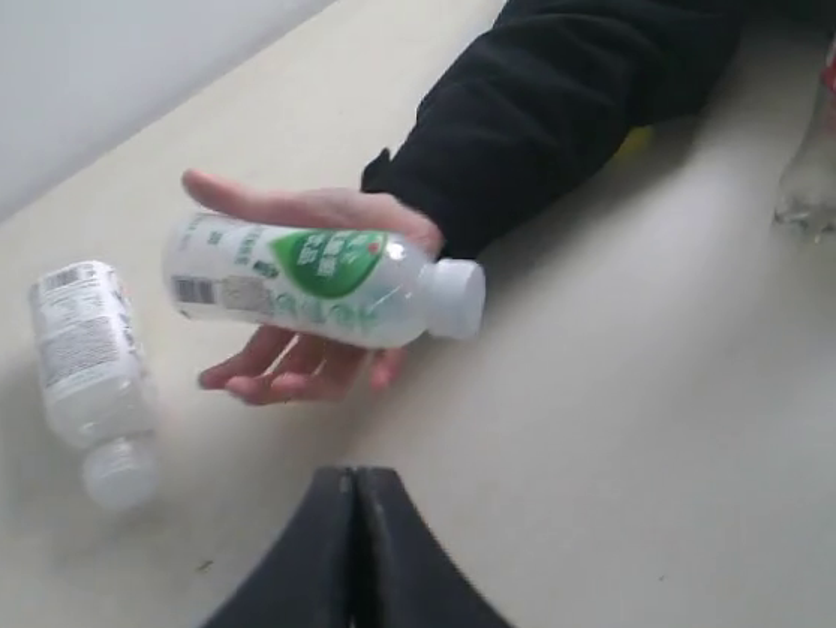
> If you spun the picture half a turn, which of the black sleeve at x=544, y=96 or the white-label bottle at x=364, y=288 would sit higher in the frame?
The white-label bottle
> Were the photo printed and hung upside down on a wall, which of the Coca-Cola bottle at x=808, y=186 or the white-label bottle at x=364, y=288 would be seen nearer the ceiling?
The white-label bottle
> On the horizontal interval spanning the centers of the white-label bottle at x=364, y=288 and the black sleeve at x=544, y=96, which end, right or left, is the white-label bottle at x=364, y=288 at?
Left
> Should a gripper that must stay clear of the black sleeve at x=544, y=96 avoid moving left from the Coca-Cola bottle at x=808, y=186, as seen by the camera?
Yes
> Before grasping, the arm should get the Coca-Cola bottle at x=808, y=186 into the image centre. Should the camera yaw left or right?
Right
